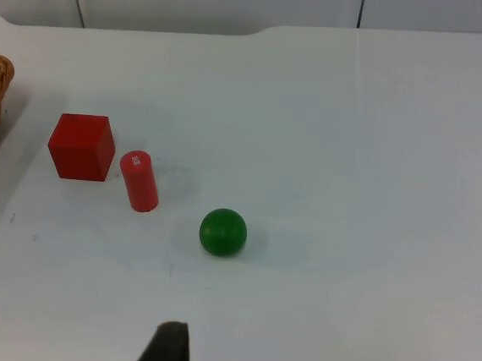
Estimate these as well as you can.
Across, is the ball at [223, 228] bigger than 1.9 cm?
yes
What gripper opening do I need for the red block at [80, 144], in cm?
Close to 7.0 cm.
